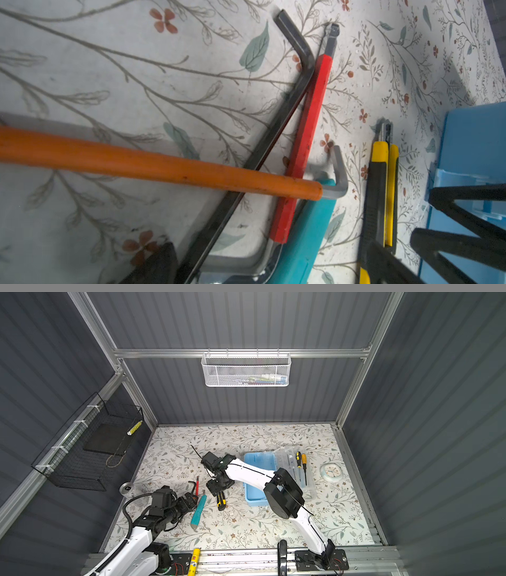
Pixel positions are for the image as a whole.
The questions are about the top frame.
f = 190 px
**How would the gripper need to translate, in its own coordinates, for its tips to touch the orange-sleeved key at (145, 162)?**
Travel 5.0 cm left, 4.6 cm up and 0.6 cm forward.

